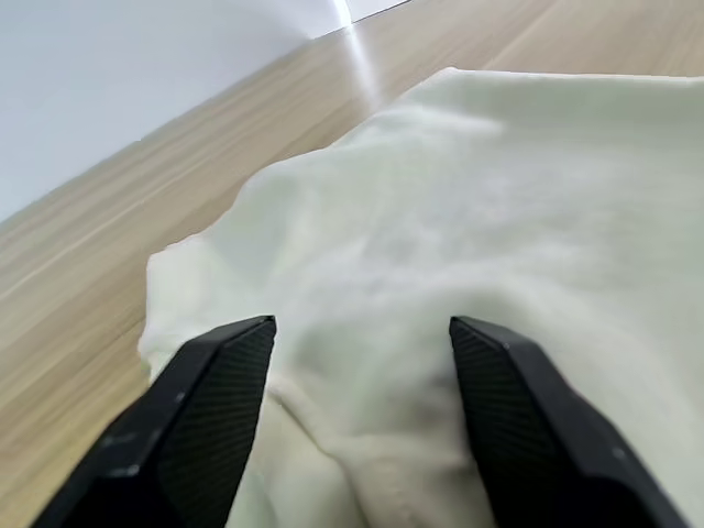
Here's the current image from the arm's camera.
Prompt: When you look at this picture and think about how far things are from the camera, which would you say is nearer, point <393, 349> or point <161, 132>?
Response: point <393, 349>

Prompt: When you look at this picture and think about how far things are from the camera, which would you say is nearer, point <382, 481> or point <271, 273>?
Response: point <382, 481>

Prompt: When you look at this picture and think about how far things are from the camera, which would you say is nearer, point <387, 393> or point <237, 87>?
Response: point <387, 393>

